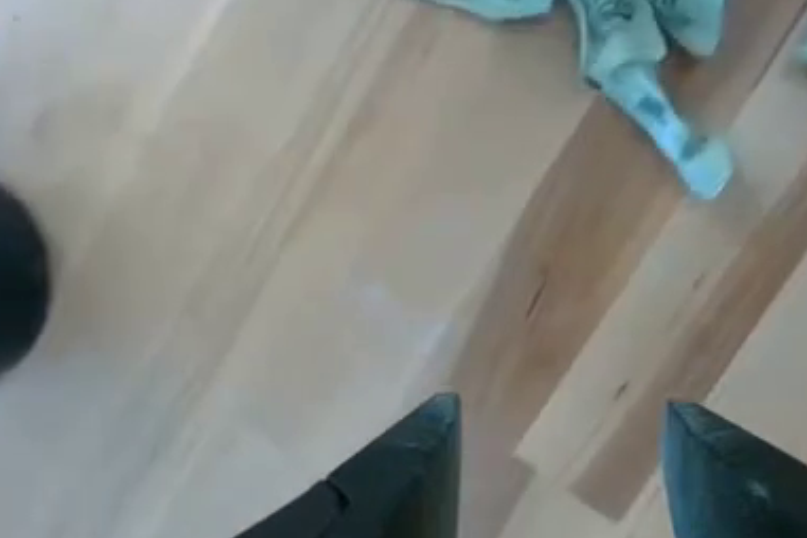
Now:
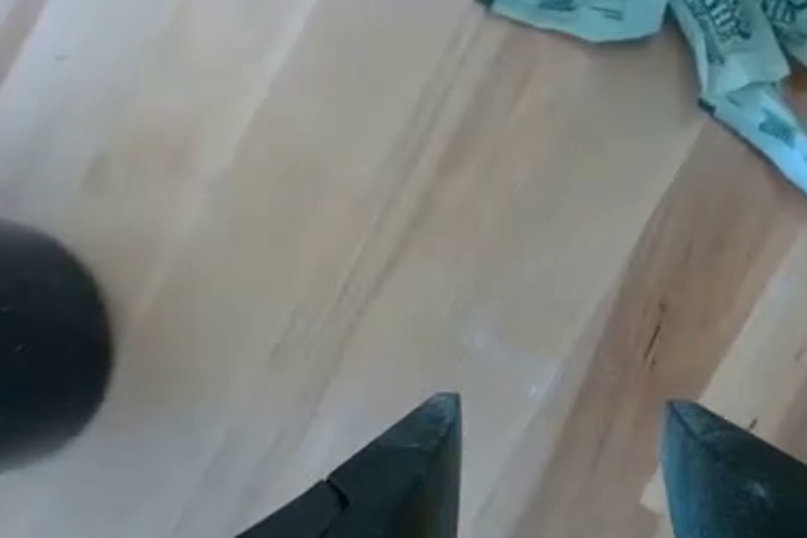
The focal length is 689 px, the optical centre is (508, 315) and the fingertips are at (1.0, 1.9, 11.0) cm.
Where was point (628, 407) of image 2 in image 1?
[507, 366]
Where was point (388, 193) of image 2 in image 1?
[300, 154]
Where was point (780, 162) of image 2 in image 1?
[658, 139]
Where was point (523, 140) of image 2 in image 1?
[423, 111]
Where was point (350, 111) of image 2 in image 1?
[268, 77]
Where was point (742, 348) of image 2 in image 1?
[617, 316]
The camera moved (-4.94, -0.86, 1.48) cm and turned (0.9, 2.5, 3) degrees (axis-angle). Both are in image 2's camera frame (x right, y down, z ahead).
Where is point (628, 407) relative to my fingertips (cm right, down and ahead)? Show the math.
In image 1: (507, 366)
Lens distortion: small
With the camera's turn undone = (507, 366) rotated by (-0.9, -2.5, -3) degrees = (480, 378)
Disparity in x = 480 - 628 = -148 px
Pixels from centre = 480 - 508 = -28 px
Depth = (focal length * move right - pixels from centre * move ahead) / disparity = (689 * (-4.94) - (-28) * 1.48) / (-148) = (-3403.66 - (-41.44)) / (-148) = -3362.22 / (-148) = 22.7 cm
Right of the camera = (x - centre x) * depth / focal length = (628 - 508) * 22.7 / 689 = 4.0 cm
Down from the camera = (y - centre y) * depth / focal length = (407 - 315) * 22.7 / 689 = 3.0 cm
Offset = (right, down, depth) - fingertips = (4.0, 3.0, 22.7) - (1.0, 1.9, 11.0) = (3.0, 1.1, 11.7) cm
Between the fingers? no
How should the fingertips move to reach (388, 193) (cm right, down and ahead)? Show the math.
In image 1: (300, 154)
Lens distortion: small
With the camera's turn undone = (300, 154) rotated by (-0.9, -2.5, -3) degrees = (260, 175)
Disparity in x = 260 - 388 = -128 px
Pixels from centre = 260 - 508 = -248 px
Depth = (focal length * move right - pixels from centre * move ahead) / disparity = (689 * (-4.94) - (-248) * 1.48) / (-128) = (-3403.66 - (-367.04)) / (-128) = -3036.62 / (-128) = 23.7 cm
Right of the camera = (x - centre x) * depth / focal length = (388 - 508) * 23.7 / 689 = -4.1 cm
Down from the camera = (y - centre y) * depth / focal length = (193 - 315) * 23.7 / 689 = -4.2 cm
Offset = (right, down, depth) - fingertips = (-4.1, -4.2, 23.7) - (1.0, 1.9, 11.0) = (-5.1, -6.1, 12.7) cm
Between the fingers? no
